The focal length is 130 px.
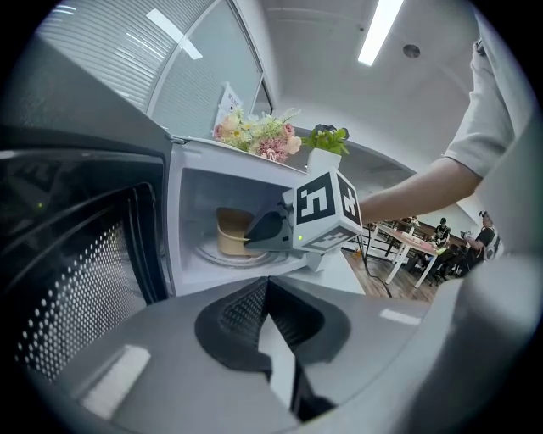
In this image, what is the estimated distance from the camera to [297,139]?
0.253 m

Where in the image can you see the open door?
[76,253]

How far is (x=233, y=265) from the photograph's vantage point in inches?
9.46

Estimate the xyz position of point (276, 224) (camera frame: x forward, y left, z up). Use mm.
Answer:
(239, -12, -18)

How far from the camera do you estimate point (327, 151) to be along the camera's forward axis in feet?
0.844

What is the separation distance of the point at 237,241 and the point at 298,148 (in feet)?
0.785

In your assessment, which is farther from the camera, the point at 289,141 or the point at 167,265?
the point at 289,141

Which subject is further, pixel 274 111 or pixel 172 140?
pixel 274 111

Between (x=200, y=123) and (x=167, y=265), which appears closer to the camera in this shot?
(x=167, y=265)

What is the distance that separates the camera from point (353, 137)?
6.373 feet

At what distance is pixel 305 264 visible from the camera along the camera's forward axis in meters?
0.347

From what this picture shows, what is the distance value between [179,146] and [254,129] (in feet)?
0.532

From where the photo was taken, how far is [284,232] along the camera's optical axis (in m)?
0.198

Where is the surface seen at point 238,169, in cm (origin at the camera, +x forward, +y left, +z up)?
(15.5, 3.9, 5.8)

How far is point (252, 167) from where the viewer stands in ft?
0.535

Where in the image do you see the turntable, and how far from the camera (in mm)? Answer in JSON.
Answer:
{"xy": [210, 253], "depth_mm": 256}

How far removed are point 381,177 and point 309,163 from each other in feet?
14.517

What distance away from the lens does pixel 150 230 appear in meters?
0.085

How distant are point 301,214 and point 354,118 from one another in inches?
117.23
